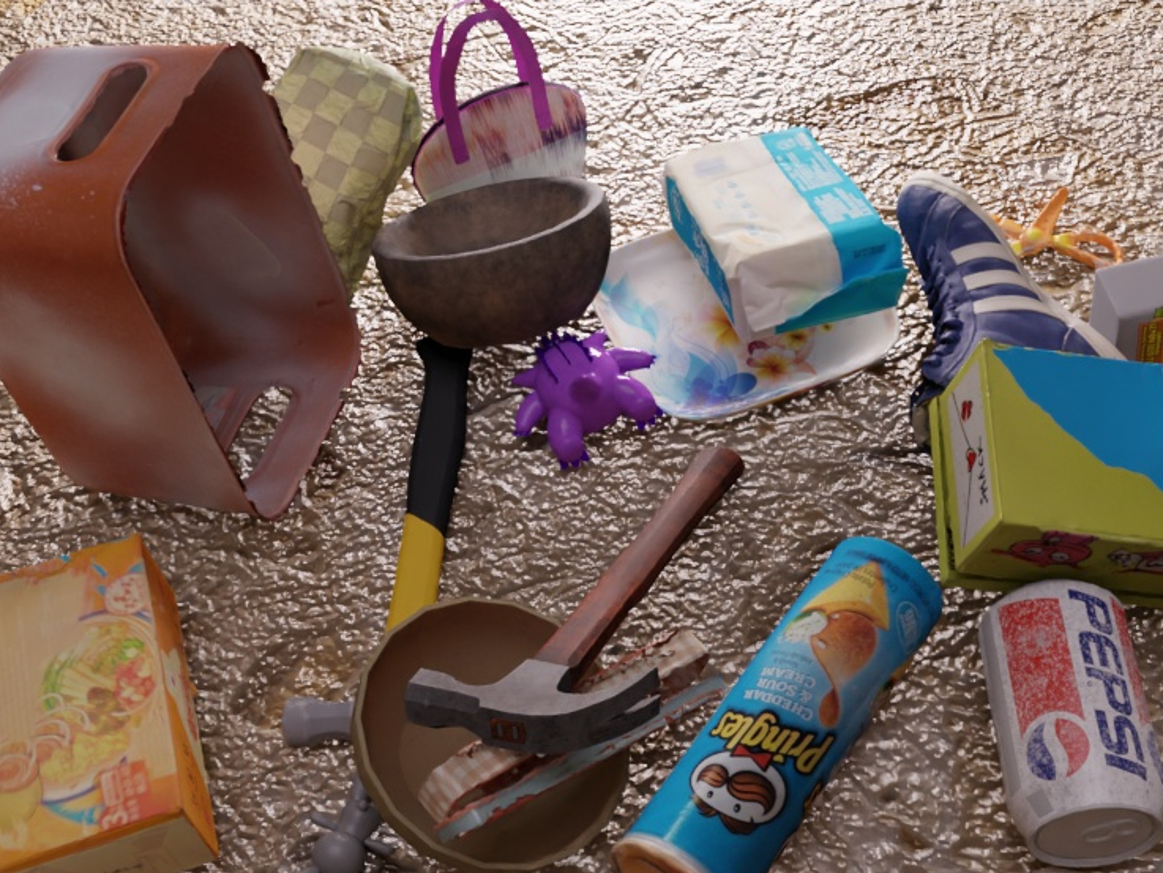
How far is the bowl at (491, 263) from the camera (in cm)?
98.2
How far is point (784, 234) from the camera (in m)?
0.945
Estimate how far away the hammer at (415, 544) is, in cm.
90.9
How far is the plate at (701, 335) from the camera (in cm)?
100.1
